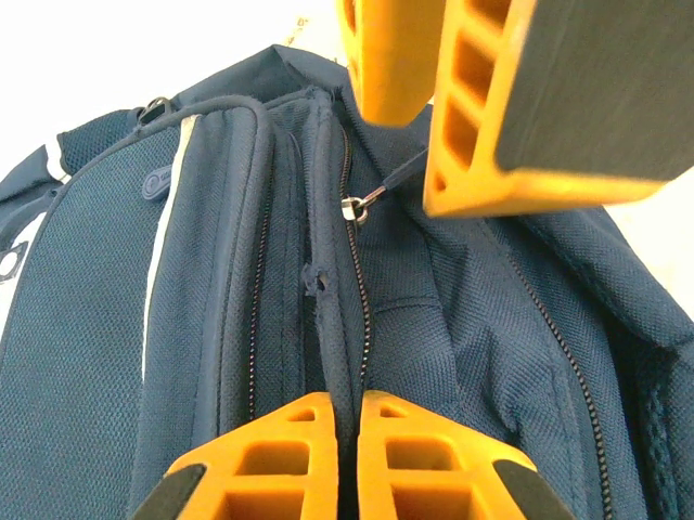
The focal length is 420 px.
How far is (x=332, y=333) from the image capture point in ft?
0.30

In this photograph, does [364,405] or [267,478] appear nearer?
[267,478]

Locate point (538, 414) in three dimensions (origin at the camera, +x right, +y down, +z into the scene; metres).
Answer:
(0.044, 0.035, 0.094)

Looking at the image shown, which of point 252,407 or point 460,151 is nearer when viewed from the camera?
point 460,151

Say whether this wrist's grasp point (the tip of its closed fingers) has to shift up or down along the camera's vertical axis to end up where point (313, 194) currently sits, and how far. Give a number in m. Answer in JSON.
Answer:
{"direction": "up", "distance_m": 0.051}

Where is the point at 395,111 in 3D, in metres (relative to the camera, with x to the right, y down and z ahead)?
(0.015, -0.041, 0.117)

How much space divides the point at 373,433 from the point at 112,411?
109mm

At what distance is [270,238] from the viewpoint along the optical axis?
0.13m

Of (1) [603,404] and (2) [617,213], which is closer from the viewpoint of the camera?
(1) [603,404]

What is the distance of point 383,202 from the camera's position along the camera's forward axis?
126 mm

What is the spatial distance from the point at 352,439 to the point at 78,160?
0.892 ft

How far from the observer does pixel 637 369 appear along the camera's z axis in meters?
0.11

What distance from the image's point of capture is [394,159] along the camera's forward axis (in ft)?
0.43

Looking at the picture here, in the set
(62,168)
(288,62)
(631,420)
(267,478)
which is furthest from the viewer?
(62,168)

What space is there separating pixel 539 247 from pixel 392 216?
0.04 meters

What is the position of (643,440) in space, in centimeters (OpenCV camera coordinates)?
(7.6, 4.6, 10.5)

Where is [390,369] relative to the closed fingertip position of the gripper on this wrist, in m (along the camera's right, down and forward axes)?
(0.011, -0.007, 0.010)

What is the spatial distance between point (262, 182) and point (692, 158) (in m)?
0.11

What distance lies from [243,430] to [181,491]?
0.02 meters

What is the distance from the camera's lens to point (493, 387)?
0.10 m

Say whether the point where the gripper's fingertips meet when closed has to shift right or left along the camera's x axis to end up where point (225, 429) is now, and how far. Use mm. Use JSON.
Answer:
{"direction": "left", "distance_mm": 28}

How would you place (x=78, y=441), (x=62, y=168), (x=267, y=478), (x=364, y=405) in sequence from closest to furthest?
(x=267, y=478)
(x=364, y=405)
(x=78, y=441)
(x=62, y=168)

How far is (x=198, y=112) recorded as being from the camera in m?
0.18

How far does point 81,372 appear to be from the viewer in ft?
0.50

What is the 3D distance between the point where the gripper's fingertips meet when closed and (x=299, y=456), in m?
0.02

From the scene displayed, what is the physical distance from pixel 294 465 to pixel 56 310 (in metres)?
0.14

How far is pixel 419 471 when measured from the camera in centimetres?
6.1
